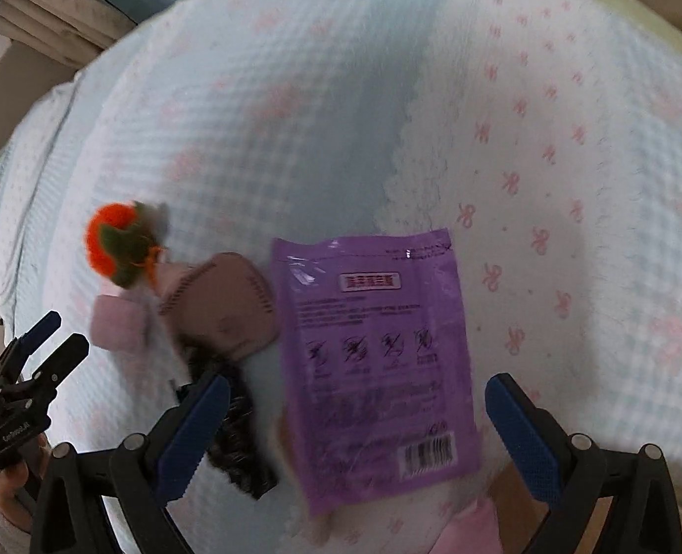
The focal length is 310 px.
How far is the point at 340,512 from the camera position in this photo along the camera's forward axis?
14.8 centimetres

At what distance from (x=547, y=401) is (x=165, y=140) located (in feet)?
1.188

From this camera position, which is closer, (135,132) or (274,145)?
(274,145)

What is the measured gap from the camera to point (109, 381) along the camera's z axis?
233 mm

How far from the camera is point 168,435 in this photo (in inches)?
2.53

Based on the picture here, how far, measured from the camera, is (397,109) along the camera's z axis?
0.546 feet

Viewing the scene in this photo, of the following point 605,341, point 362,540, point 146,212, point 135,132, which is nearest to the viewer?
point 605,341

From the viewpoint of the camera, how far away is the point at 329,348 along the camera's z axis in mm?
141

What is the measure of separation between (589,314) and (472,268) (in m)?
0.071

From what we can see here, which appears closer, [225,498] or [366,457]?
[366,457]

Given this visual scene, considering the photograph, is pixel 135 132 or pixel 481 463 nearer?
pixel 481 463

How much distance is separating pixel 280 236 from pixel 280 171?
4.4cm

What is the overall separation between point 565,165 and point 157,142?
1.120 ft

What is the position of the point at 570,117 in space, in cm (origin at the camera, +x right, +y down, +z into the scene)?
(13.9, -10.1, 12.8)

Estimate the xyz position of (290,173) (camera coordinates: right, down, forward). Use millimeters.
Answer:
(-32, -66, 185)

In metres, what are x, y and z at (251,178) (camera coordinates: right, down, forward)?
(-0.061, -0.068, 0.195)

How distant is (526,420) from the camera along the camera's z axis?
68 mm

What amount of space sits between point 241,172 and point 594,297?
23.3cm

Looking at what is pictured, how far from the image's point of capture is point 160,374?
0.206m

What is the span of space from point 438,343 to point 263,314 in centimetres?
9.9

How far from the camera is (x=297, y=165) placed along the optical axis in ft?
0.604

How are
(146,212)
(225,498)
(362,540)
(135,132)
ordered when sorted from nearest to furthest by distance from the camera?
(362,540) → (225,498) → (146,212) → (135,132)

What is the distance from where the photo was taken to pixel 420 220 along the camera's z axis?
0.507 ft
